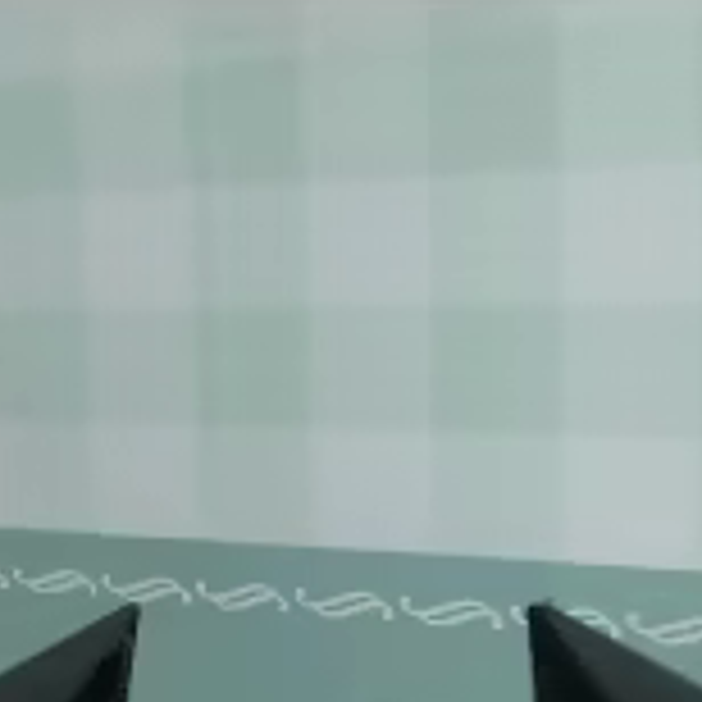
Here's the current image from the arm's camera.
Relative to the camera, pixel (376, 567) sits at a depth of 33.1 cm.
Relative to the camera, pixel (617, 234) sits at a depth of 30.8 cm.
Relative to the camera, pixel (681, 47) sits at a depth of 30.3 cm.
